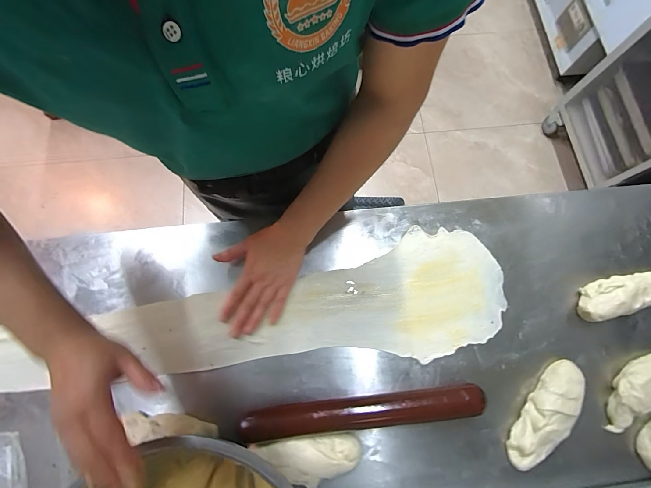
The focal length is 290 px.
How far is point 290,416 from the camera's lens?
1.341 feet

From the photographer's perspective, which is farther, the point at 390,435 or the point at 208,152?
the point at 390,435

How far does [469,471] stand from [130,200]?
62.77 inches

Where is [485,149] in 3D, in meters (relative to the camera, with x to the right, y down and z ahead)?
(0.805, -0.476, 1.481)

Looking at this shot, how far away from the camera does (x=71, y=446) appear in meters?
0.258

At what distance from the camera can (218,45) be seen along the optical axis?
6.81 inches

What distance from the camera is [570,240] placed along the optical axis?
1.600 feet

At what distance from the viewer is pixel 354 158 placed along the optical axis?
0.349m

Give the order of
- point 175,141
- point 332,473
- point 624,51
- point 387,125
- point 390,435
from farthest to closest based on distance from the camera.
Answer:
point 624,51
point 390,435
point 332,473
point 387,125
point 175,141

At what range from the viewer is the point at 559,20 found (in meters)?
1.559

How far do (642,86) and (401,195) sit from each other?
3.062 feet

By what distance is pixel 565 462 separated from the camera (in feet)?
1.426

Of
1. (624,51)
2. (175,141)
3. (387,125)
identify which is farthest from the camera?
(624,51)

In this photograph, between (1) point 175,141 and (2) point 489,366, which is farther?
(2) point 489,366

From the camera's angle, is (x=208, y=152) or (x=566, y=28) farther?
(x=566, y=28)

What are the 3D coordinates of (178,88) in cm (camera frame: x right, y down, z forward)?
(-9.4, -10.0, 18.9)

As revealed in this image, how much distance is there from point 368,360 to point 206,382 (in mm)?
235

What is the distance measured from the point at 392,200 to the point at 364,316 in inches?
41.41

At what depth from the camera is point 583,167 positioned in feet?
4.417

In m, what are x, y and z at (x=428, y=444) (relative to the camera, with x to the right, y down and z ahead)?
(0.146, 0.284, 0.415)

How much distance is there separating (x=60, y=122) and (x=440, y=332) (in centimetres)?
194.3

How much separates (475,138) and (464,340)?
1416 millimetres

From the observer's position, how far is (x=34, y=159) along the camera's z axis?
57.56 inches
